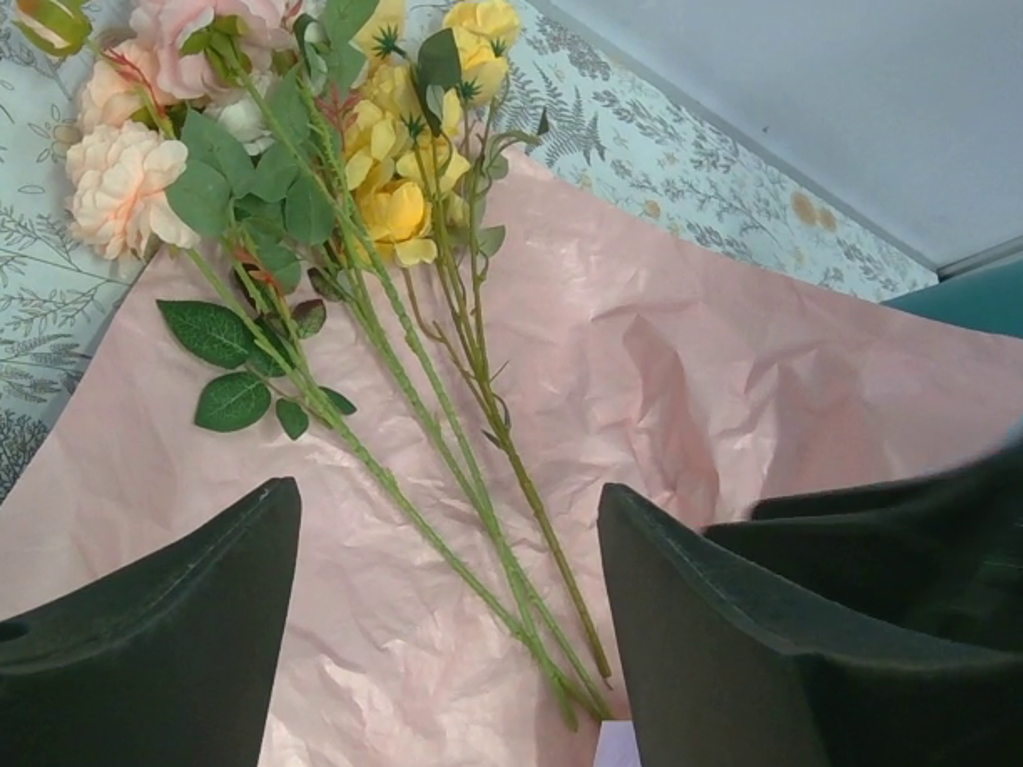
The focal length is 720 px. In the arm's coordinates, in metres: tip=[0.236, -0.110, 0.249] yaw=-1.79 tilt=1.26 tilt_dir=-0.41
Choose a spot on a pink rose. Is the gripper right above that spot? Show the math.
Pink rose: pixel (122, 162)
Where the gripper would land: (211, 589)
Error right in the image ≈ -0.072 m
Error up in the image ≈ 0.182 m
Image right, in the arm's axes = (cos(yaw), sin(yaw)) = (cos(-1.79), sin(-1.79)) = (-0.217, -0.976)
Image up, in the arm's axes = (-sin(yaw), cos(yaw)) = (0.976, -0.217)
Move = error right · image right + error up · image up = -0.072 · (-0.217, -0.976) + 0.182 · (0.976, -0.217) = (0.193, 0.031) m
Goal = tip + move = (0.236, -0.110) + (0.193, 0.031) = (0.429, -0.079) m
Distance to move = √(0.193² + 0.031²) = 0.195 m
Lined up (within 0.02 m)? 0.195 ≥ 0.02, so no
